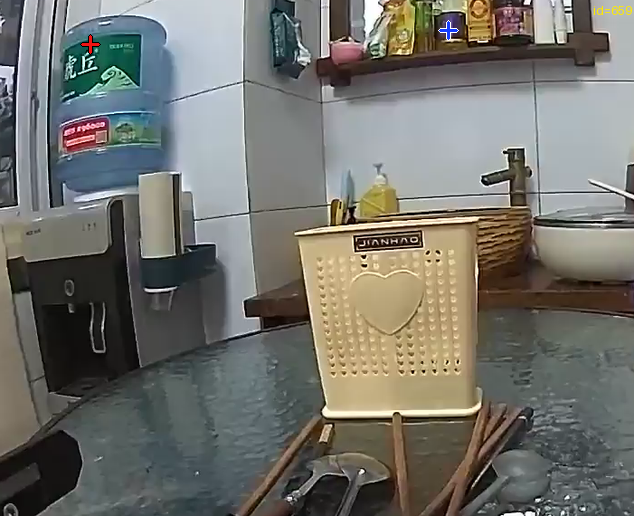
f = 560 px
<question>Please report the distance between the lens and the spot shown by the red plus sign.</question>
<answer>43.2 in.</answer>
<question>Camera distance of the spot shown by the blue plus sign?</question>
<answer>51.8 in.</answer>
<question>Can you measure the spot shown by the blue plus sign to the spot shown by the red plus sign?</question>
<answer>33.6 in.</answer>
